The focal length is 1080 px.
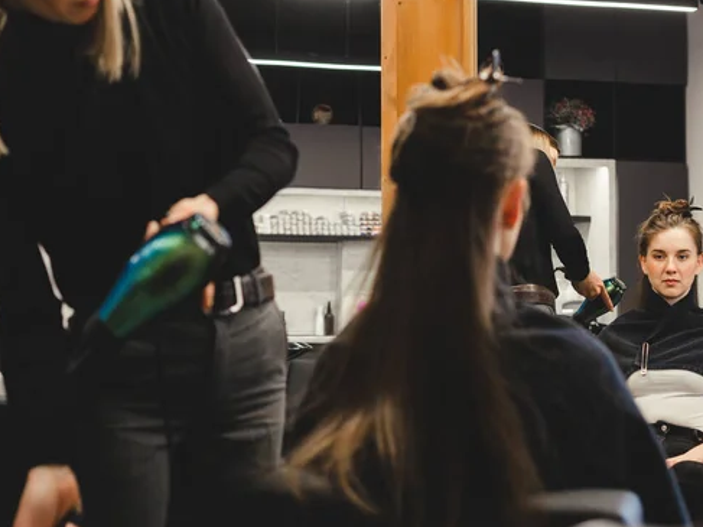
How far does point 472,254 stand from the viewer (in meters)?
1.14

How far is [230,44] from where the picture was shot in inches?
54.3

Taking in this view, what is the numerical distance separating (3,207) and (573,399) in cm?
72

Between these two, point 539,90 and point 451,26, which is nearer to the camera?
point 451,26

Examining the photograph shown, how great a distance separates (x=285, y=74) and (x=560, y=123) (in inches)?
77.5

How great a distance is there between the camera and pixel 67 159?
132 centimetres

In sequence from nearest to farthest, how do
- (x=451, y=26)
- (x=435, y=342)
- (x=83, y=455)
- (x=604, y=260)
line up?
(x=435, y=342) < (x=83, y=455) < (x=451, y=26) < (x=604, y=260)

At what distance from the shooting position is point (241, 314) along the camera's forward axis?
4.43 feet

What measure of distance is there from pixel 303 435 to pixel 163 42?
1.72 ft

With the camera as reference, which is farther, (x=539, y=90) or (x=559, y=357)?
(x=539, y=90)

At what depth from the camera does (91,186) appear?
1.31m

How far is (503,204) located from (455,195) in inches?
2.5

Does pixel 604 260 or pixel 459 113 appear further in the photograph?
pixel 604 260

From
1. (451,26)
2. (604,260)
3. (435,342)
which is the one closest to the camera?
(435,342)

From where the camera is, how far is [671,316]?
3.43 metres

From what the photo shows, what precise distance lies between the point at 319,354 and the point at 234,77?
0.37 metres

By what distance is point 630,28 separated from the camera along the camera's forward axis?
7444 mm

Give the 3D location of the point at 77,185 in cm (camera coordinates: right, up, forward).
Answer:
(-33, 9, 131)

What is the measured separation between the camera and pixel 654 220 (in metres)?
3.42

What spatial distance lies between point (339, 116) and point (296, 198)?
2.62 ft

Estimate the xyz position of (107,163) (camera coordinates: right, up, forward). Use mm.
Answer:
(-298, 122, 1320)

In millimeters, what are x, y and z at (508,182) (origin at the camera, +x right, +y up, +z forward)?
(174, 90, 1198)

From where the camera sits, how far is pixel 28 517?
1.29 m
